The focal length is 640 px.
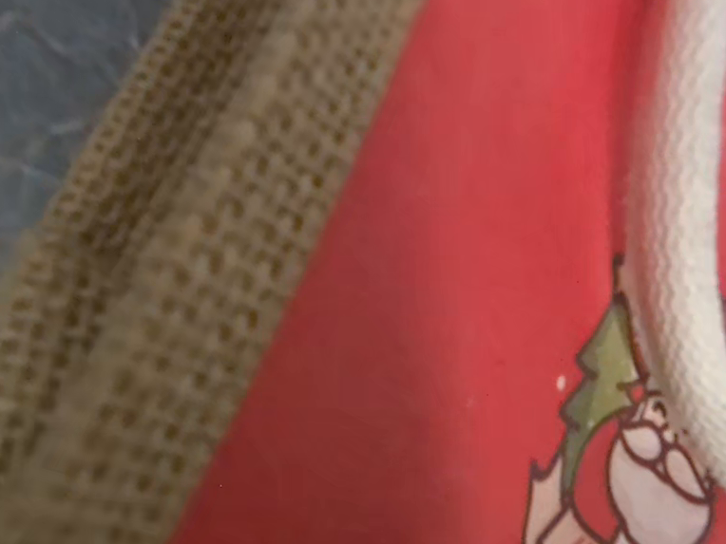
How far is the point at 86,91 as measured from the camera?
0.273 ft

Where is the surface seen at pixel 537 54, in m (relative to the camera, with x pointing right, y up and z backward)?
(0.026, 0.030, -0.094)

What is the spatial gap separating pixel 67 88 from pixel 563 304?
79 millimetres

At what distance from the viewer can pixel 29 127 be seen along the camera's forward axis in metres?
0.08

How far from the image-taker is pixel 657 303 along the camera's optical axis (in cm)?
11.2

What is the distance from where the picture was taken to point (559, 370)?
0.11 meters

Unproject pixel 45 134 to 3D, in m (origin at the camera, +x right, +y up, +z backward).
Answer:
(-0.037, 0.015, -0.080)

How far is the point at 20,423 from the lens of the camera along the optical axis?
71mm

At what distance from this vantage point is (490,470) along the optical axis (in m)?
0.10

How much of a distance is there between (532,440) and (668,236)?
0.04 meters

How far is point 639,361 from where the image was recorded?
120mm

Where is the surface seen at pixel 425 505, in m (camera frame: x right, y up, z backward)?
(0.010, -0.033, -0.093)

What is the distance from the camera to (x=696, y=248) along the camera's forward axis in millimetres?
107

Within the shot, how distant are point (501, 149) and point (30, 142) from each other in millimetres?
61

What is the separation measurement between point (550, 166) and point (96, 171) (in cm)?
6.5

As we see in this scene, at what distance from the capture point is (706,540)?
0.13 meters
